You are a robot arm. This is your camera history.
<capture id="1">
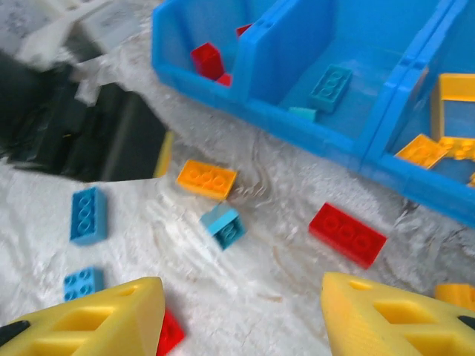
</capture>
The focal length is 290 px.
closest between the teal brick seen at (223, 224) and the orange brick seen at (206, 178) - The teal brick
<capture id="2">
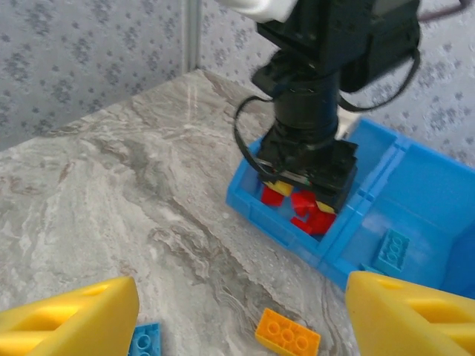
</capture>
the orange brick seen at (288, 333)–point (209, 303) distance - 9.5 centimetres
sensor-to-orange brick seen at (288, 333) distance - 30.5 centimetres
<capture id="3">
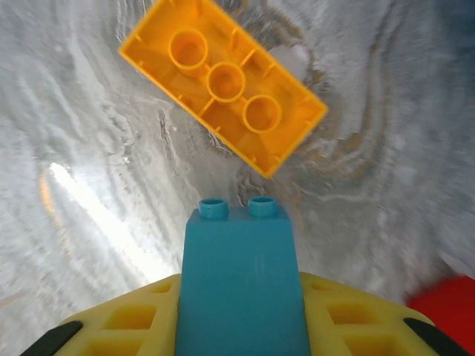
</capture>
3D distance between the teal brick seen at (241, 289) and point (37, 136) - 10.2 centimetres
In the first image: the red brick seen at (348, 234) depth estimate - 26.8 centimetres
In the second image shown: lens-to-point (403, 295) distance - 7.2 centimetres
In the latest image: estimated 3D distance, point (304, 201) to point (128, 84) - 8.7 centimetres
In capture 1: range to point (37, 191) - 38.7 centimetres
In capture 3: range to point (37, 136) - 11.6 centimetres
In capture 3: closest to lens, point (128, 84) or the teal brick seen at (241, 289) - The teal brick seen at (241, 289)
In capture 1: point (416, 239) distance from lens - 27.7 centimetres
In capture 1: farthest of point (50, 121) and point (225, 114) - Point (225, 114)
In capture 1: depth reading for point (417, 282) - 25.7 centimetres
